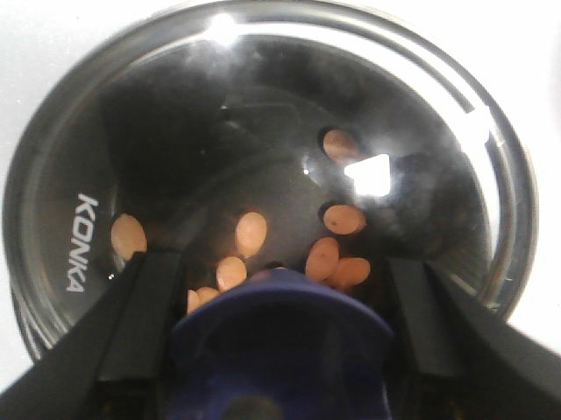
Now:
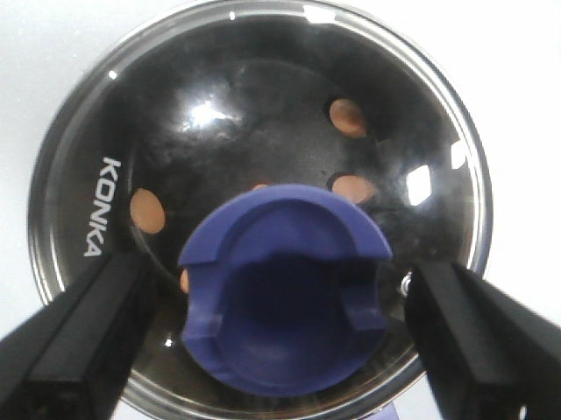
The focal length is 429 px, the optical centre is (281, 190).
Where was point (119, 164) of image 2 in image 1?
[96, 203]
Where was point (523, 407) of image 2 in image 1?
on the gripper
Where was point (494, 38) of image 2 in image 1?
[489, 67]
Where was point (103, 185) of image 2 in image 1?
[80, 224]
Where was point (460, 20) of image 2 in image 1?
[454, 48]
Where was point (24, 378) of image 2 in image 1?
on the gripper
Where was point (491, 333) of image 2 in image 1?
on the gripper
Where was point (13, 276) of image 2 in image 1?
out of view
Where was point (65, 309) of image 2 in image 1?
on the gripper
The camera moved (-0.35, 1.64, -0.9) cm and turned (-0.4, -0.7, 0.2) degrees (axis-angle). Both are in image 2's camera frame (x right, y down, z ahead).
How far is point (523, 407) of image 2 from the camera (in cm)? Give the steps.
Match in image 1: it moves with the camera, so can't triangulate
Estimated depth ≈ 7.3 cm
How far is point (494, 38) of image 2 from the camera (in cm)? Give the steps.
Match in image 1: (489, 67)
Lens distortion: small
Without the rotation = (489, 67) rotated by (0.4, 0.7, -0.2) degrees = (496, 62)
Shift in y = 62 - 38 = 24 px
Pixels from centre = 62 - 190 = -128 px
Depth = (focal length * move down - pixels from centre * move ahead) / shift = (429 * 1.64 - (-128) * (-0.9)) / 24 = (703.56 - 115.2) / 24 = 588.36 / 24 = 24.5 cm
